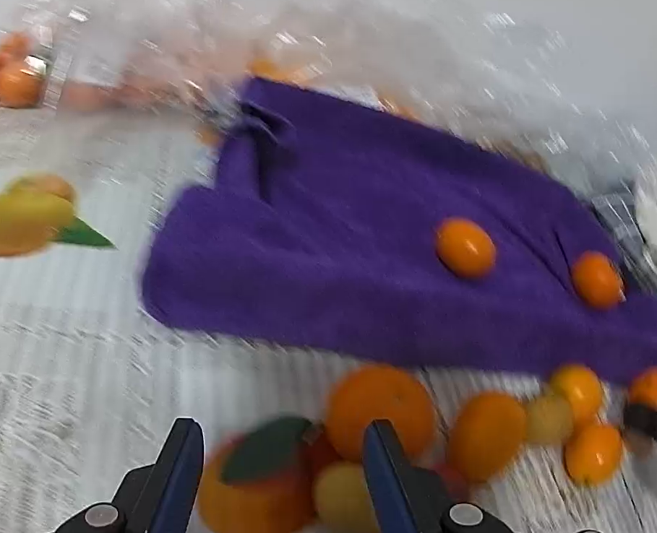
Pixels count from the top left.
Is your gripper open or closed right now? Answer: My gripper is open, with a clear gap between its two fingers.
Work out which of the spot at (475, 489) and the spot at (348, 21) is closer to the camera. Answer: the spot at (475, 489)
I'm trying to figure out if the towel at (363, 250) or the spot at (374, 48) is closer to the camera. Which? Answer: the towel at (363, 250)
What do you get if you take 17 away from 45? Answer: Taking 17 away from 45 leaves 28.
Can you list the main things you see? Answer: Purple cloth, small orange fruits, clear plastic bags, fruit-printed tablecloth, gripper fingers
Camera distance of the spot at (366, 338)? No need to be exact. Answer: 18 cm
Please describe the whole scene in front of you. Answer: A purple cloth is spread on a pale tablecloth printed with pictures of fruit, and two small orange fruits rest on top of it. Crinkled clear plastic, with some orange items showing, lies behind the cloth. My two dark gripper fingers reach in from the bottom of the view.
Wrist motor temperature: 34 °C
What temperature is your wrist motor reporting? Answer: 34 °C
